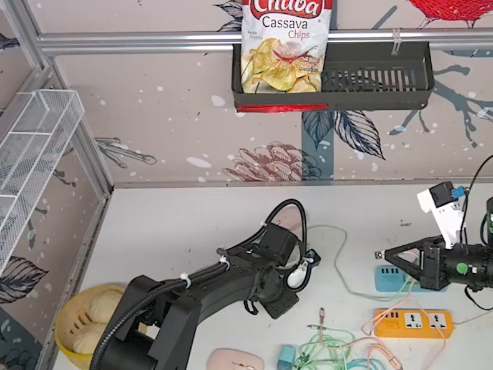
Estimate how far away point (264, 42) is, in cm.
87.1
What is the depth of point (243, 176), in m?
1.261
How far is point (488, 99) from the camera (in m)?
1.099
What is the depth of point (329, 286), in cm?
104.5
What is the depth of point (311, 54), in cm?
87.7
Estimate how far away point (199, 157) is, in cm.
121.6
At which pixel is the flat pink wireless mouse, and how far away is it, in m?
(226, 363), 0.897 m
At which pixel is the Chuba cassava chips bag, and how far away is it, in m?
(286, 9), 0.845 m
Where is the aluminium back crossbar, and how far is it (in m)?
(329, 36), 0.888 m
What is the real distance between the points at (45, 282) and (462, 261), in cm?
88.5
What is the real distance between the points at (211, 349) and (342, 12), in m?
0.742
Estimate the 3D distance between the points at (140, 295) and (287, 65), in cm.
55.1
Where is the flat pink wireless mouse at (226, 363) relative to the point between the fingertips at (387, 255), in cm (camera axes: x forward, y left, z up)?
18.7, 28.2, -22.7
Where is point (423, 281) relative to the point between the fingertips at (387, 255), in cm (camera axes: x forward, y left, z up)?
-7.9, -3.5, -3.0
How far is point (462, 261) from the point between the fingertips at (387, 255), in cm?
12.5
